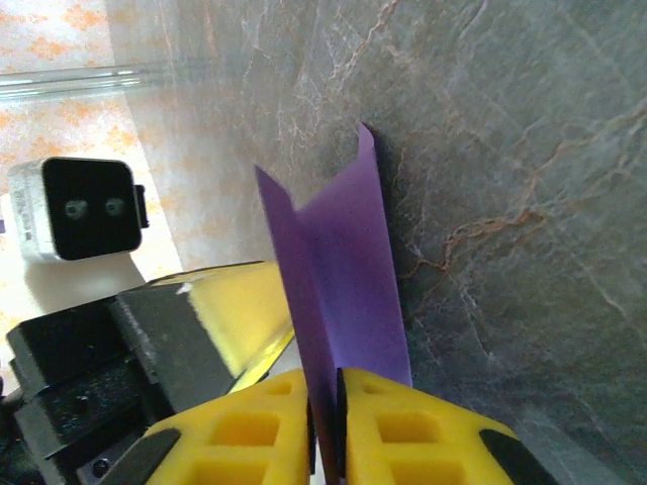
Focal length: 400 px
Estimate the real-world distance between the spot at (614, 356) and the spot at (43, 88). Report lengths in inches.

34.9 inches

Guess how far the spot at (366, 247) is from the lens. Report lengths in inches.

4.6 inches

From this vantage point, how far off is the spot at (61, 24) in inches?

24.1 inches

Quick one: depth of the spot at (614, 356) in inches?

2.6 inches

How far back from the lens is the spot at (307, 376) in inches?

3.0 inches

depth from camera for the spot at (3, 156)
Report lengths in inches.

26.4 inches

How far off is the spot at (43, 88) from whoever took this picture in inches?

27.4 inches

